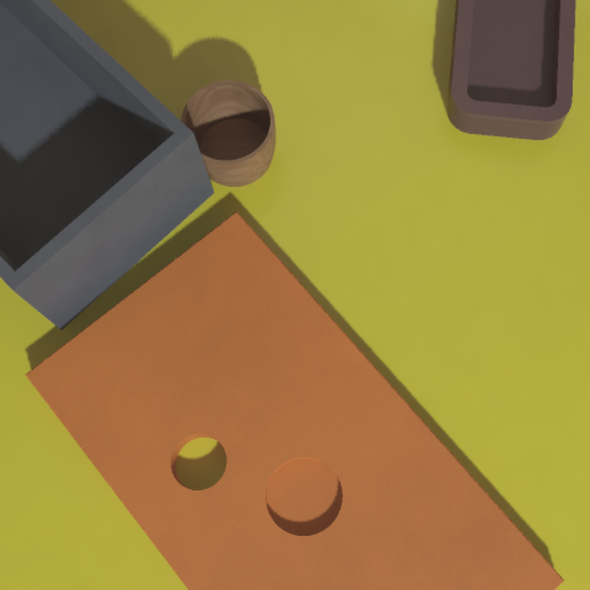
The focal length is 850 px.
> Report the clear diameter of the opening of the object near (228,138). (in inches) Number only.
1.2
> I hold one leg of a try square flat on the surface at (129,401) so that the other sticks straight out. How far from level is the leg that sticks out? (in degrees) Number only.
90
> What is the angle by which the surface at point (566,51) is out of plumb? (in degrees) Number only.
90
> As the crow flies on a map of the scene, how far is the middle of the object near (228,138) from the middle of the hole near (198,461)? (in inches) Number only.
4.6
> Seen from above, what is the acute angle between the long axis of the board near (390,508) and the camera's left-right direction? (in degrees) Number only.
50
